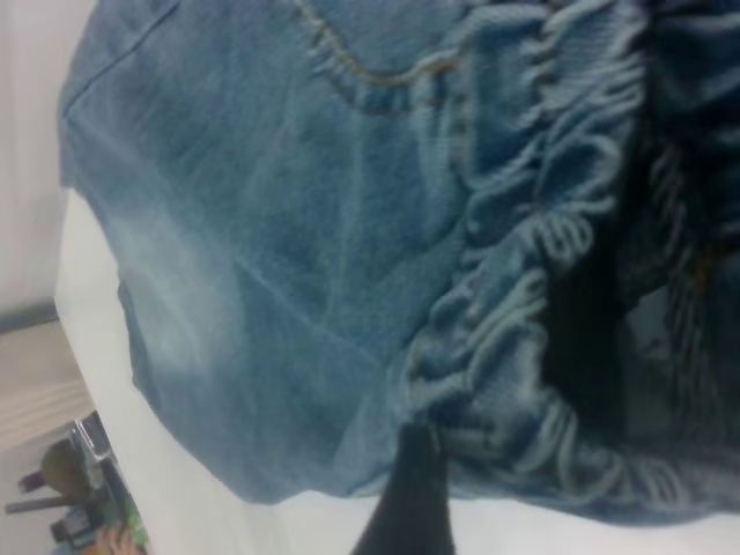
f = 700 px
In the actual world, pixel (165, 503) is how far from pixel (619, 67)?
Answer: 65.7cm
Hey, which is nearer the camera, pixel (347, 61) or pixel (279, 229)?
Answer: pixel (347, 61)
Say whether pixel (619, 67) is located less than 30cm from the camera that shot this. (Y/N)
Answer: Y
